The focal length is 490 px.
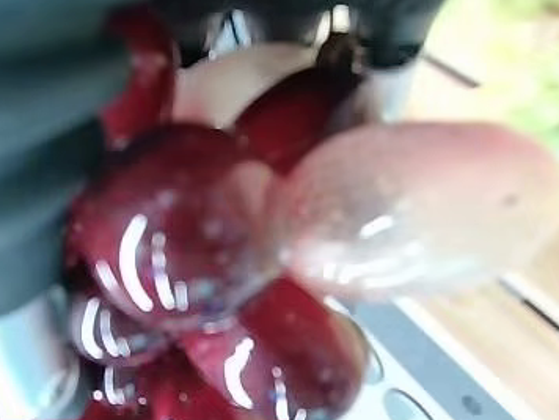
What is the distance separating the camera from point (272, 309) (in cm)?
8.6

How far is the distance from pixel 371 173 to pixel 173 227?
4.9 centimetres

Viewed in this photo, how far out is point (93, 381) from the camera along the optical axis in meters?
0.09

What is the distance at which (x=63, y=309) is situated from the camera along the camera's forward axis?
0.238 feet

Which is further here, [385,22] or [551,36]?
[551,36]

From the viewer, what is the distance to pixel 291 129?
0.10 meters

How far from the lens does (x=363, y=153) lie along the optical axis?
101 millimetres

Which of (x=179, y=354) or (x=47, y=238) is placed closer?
(x=47, y=238)

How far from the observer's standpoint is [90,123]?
62 millimetres

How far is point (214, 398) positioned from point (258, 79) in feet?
0.22

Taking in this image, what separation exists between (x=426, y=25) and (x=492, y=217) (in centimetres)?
3.8

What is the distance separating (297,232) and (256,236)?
0.072 feet

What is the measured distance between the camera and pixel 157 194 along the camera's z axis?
63 millimetres

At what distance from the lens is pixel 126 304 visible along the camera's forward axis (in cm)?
6.7

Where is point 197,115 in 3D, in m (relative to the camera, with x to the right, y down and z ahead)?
(-0.018, -0.020, 0.108)

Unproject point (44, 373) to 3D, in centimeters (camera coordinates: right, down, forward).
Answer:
(-3.8, 2.6, 7.4)

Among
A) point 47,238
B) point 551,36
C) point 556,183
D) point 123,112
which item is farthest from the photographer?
point 551,36
